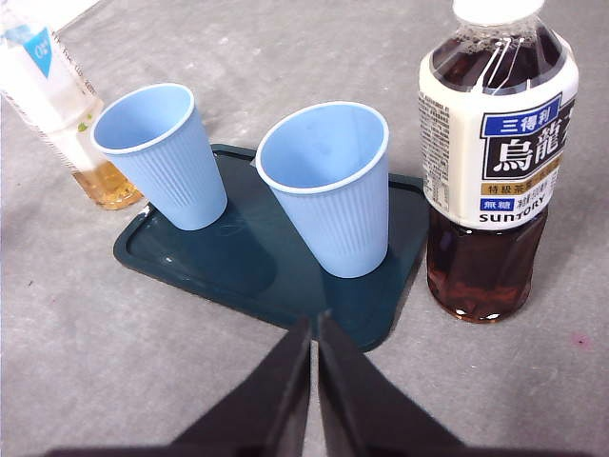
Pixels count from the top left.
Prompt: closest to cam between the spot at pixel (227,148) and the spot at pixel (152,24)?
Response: the spot at pixel (227,148)

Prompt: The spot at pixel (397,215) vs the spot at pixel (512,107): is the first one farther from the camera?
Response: yes

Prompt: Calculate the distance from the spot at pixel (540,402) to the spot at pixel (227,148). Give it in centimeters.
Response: 35.3 cm

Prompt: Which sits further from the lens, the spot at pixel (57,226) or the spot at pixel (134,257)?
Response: the spot at pixel (57,226)

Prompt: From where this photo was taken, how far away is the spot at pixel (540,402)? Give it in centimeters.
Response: 24.3 cm

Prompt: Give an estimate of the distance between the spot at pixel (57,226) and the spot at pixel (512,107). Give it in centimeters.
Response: 44.1 cm

